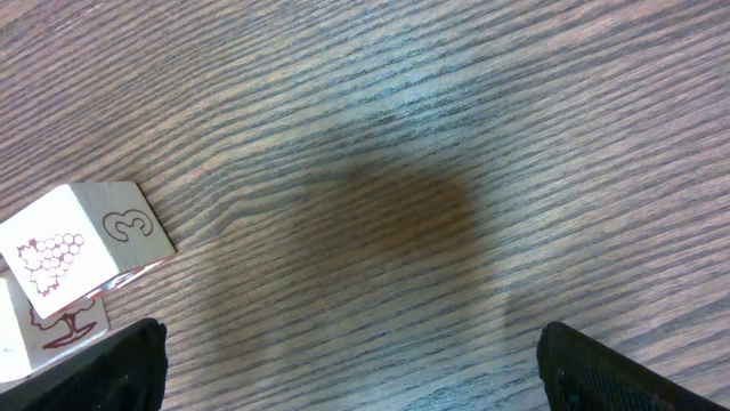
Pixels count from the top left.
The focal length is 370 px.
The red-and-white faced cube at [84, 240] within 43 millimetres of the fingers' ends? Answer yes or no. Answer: no
